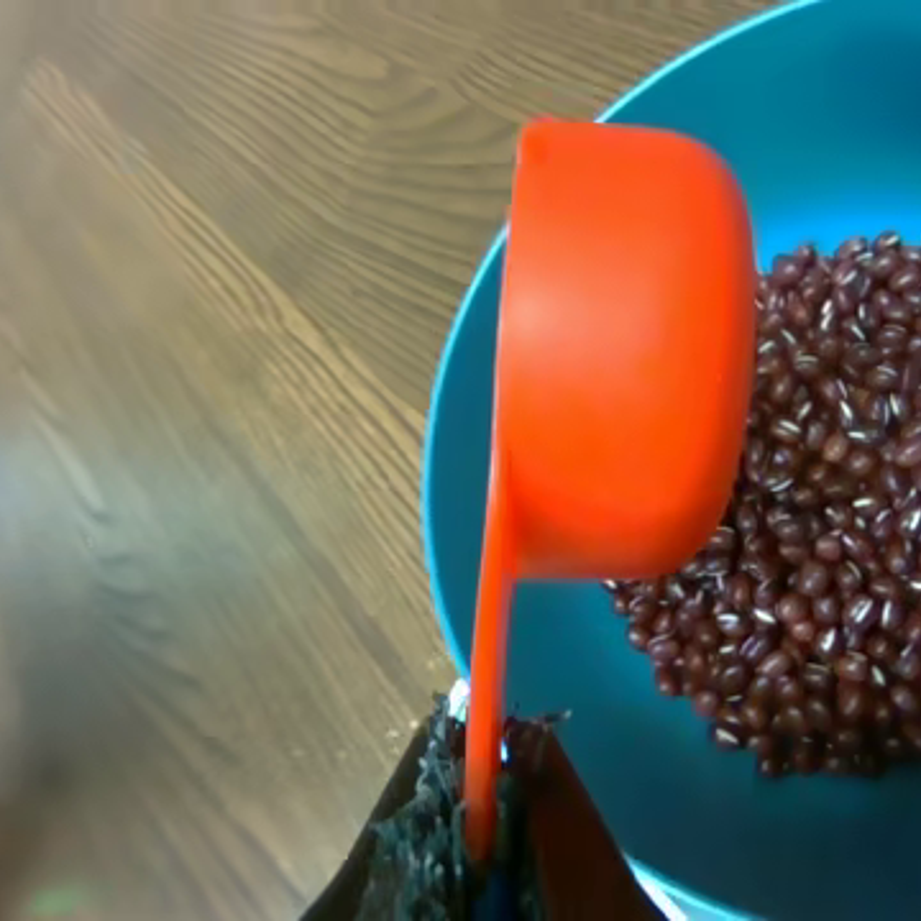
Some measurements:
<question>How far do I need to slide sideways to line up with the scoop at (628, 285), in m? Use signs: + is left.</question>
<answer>-0.014</answer>
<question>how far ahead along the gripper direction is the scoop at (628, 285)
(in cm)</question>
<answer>2.0</answer>
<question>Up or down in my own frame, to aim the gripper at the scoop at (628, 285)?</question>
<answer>up</answer>
